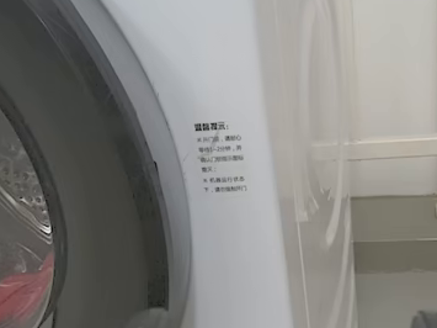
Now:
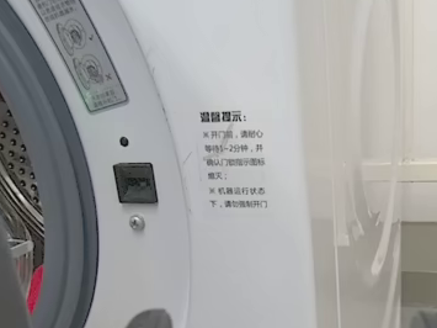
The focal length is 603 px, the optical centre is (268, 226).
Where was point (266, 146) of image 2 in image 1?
[244, 146]
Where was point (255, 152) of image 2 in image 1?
[236, 151]
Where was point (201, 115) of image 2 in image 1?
[195, 126]
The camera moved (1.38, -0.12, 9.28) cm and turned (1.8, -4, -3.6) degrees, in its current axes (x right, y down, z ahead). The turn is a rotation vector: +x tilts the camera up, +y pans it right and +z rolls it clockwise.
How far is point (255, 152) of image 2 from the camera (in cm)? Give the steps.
In image 1: (236, 151)
Lens distortion: small
Without the rotation = (236, 151) rotated by (-1.8, 4, 3.6) degrees = (282, 170)
Parallax in x = 282 - 255 = 27 px
Pixels from centre = 282 - 268 = 14 px
Depth = (focal length × move right - pixels from centre × move ahead) / parallax = (603 × 1.38 - 14 × 9.28) / 27 = (832.14 - 129.92) / 27 = 702.22 / 27 = 26.0 cm
